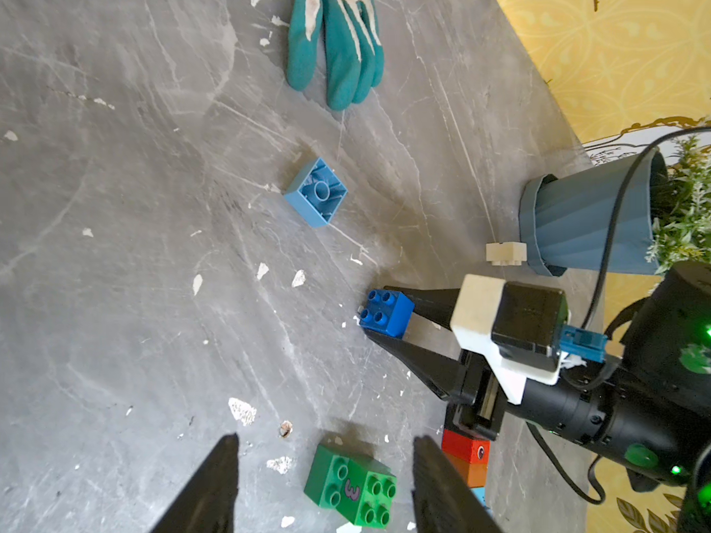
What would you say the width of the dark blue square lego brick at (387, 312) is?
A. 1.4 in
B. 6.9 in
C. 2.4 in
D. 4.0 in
A.
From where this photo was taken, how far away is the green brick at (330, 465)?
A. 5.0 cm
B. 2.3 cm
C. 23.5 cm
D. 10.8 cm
C.
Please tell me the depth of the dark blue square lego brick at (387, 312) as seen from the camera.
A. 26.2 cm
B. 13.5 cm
A.
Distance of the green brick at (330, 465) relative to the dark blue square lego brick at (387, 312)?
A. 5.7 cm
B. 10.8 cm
B.
